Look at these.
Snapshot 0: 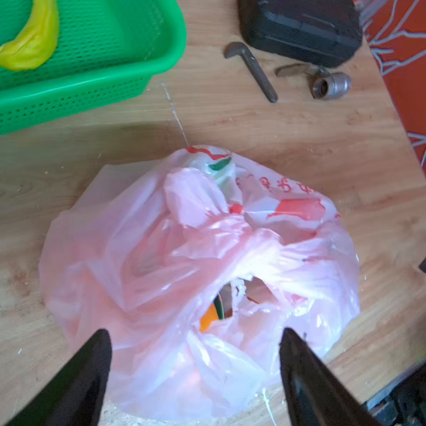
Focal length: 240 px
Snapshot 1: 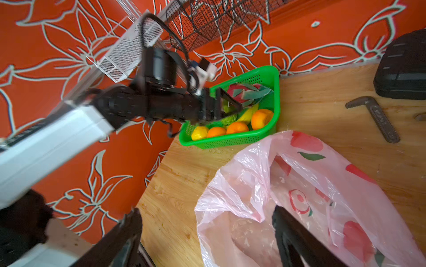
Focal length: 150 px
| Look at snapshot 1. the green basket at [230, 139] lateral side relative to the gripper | right |
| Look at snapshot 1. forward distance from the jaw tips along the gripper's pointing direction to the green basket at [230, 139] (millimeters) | 340 |
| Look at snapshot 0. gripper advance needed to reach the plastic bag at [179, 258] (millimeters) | 64 |
